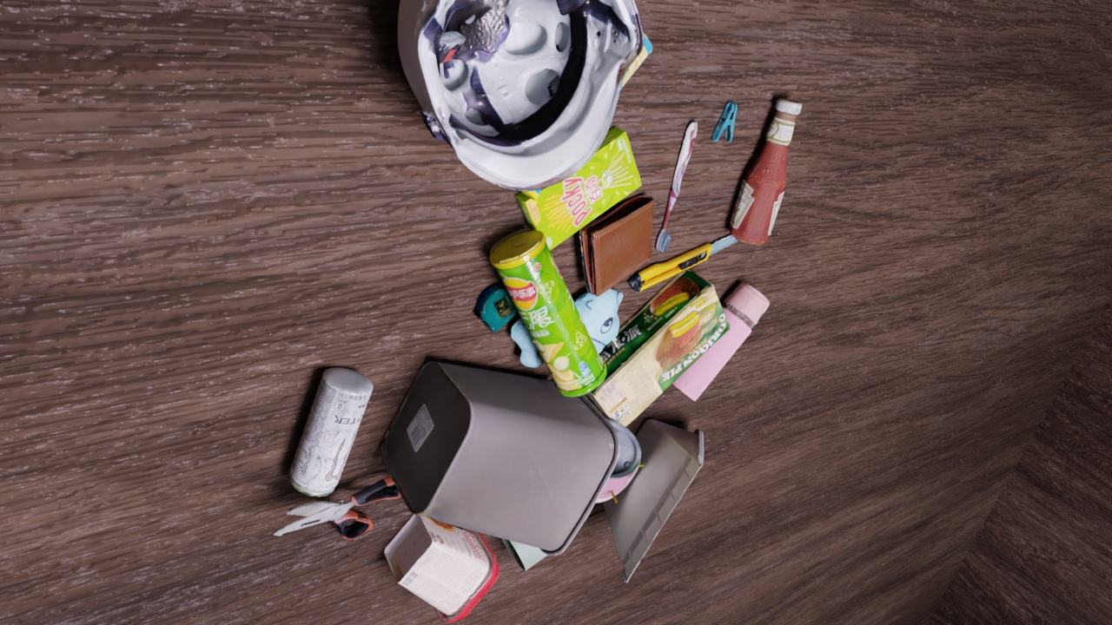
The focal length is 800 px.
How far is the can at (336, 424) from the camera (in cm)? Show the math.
Edge pixels: (351, 369), (308, 496)
True span across the line of sight ≈ 15.5 cm
Span in pixels = sqrt((351 - 308)^2 + (496 - 369)^2) = 134 px
Depth = focal length * true span / span in pixels = 800 * 15.5 / 134 = 92.5 cm
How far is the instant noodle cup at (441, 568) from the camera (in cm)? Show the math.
Edge pixels: (401, 528), (484, 596)
True span across the line of sight ≈ 14.9 cm
Span in pixels = sqrt((484 - 401)^2 + (596 - 528)^2) = 107 px
Depth = focal length * true span / span in pixels = 800 * 14.9 / 107 = 111.4 cm
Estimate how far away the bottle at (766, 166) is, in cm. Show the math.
Edge pixels: (789, 100), (745, 243)
True span across the line of sight ≈ 21.4 cm
Span in pixels = sqrt((789 - 745)^2 + (243 - 100)^2) = 150 px
Depth = focal length * true span / span in pixels = 800 * 21.4 / 150 = 114.1 cm
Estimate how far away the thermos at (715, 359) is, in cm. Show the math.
Edge pixels: (756, 289), (684, 394)
True span across the line of sight ≈ 20.4 cm
Span in pixels = sqrt((756 - 684)^2 + (394 - 289)^2) = 127 px
Depth = focal length * true span / span in pixels = 800 * 20.4 / 127 = 128.5 cm
